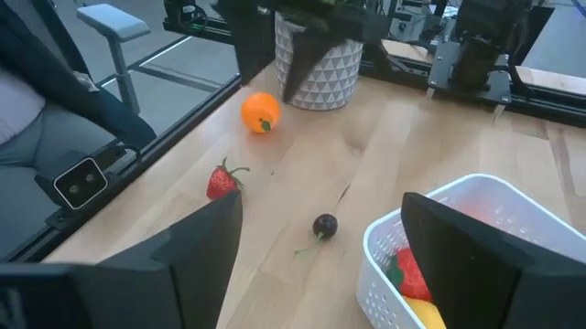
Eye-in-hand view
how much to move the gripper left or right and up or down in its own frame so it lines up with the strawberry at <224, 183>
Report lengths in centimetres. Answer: left: 8.4 centimetres, down: 7.9 centimetres
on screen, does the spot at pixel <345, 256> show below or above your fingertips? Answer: below
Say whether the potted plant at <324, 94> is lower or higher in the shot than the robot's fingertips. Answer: higher
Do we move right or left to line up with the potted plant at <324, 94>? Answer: right
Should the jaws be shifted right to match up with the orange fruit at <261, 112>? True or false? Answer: false
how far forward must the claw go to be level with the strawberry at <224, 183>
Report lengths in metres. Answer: 0.197 metres
